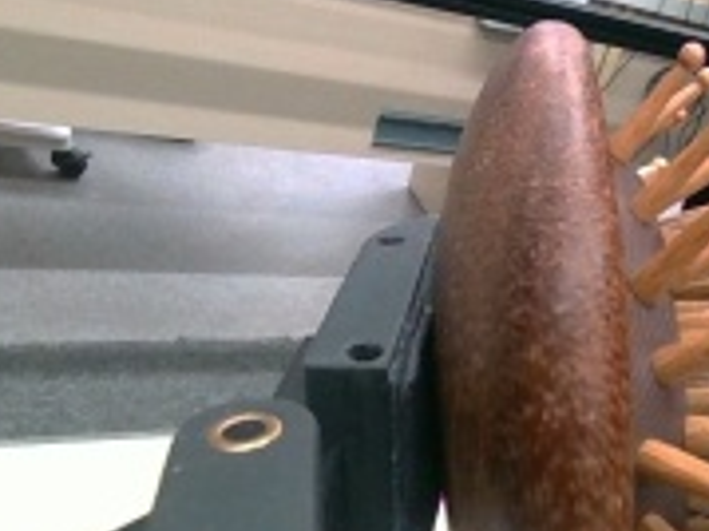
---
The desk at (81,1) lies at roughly 123 centimetres from the camera.
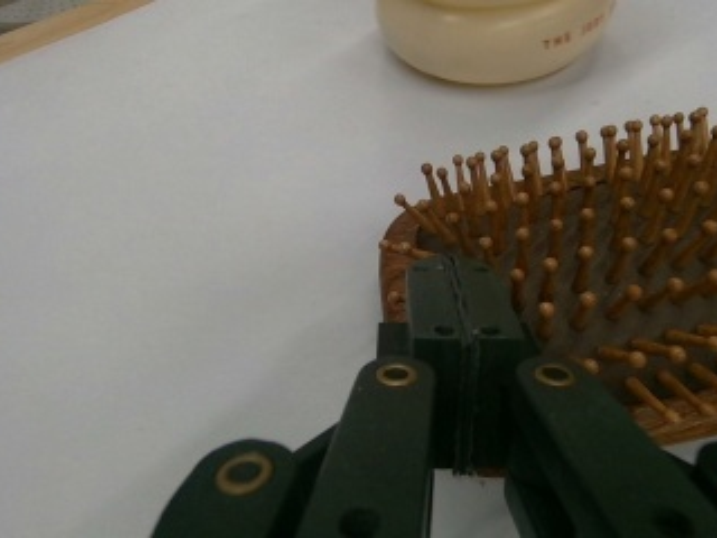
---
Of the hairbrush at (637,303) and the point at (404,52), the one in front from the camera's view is the hairbrush at (637,303).
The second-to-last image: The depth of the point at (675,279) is 9 centimetres.
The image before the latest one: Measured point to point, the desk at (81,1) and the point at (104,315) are 51 centimetres apart.
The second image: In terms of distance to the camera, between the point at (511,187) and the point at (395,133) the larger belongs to the point at (395,133).
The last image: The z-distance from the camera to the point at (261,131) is 21 centimetres.
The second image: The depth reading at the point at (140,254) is 18 centimetres.
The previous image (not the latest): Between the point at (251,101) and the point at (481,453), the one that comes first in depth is the point at (481,453).
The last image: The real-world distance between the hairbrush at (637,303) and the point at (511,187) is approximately 4 centimetres.
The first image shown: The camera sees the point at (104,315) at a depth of 149 centimetres.
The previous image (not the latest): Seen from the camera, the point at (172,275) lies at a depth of 162 centimetres.
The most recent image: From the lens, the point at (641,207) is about 12 centimetres away.
